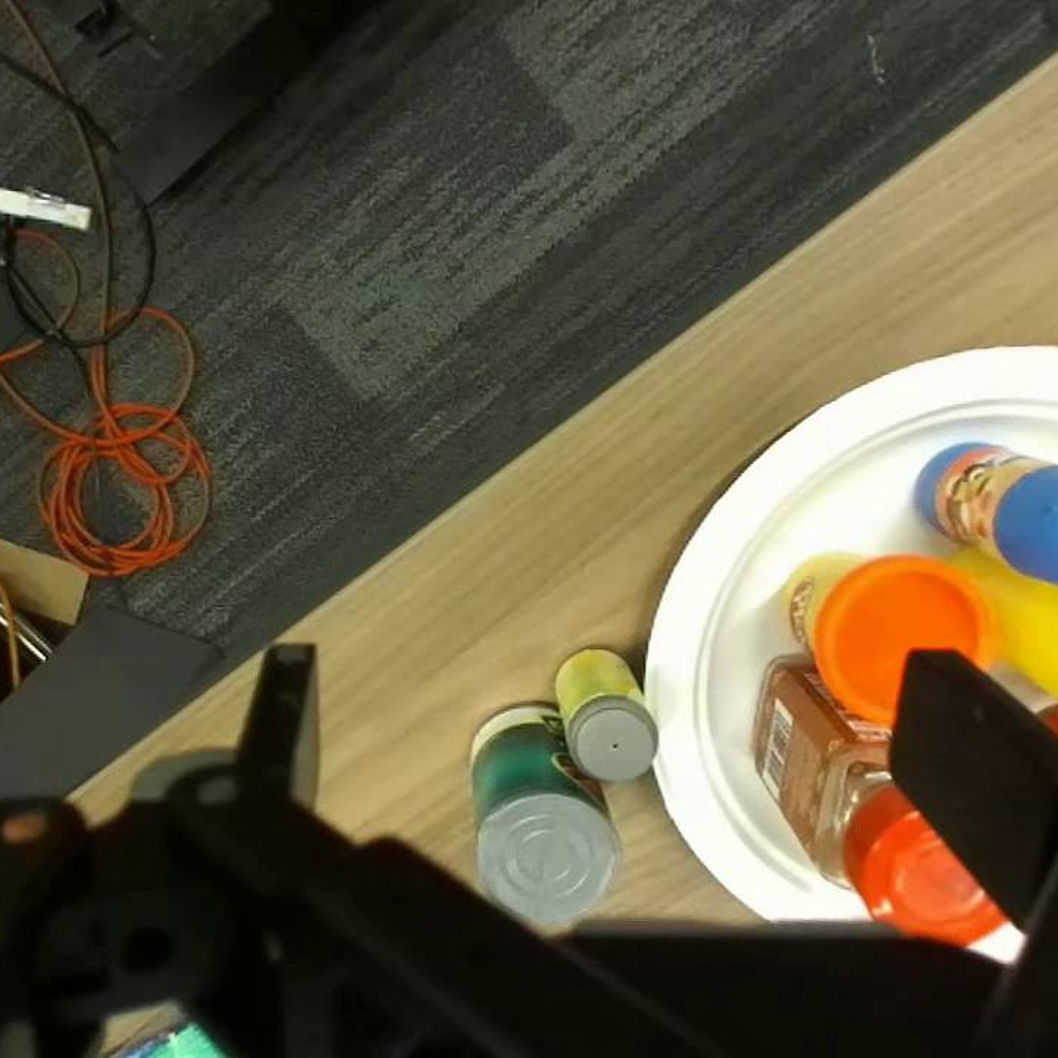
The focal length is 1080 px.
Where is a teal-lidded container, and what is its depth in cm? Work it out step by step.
Position in the image: (542, 820)
Opposite edges: (476, 818), (607, 811)
Size in the image = sqrt((607 - 476)^2 + (818 - 811)^2) = 131 px
True size ≈ 3.9 cm
Depth = focal length * true size / size in the image = 1080 * 3.9 / 131 = 32.2 cm
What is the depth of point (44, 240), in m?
1.391
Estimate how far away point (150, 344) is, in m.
1.422
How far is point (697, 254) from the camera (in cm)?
136.1
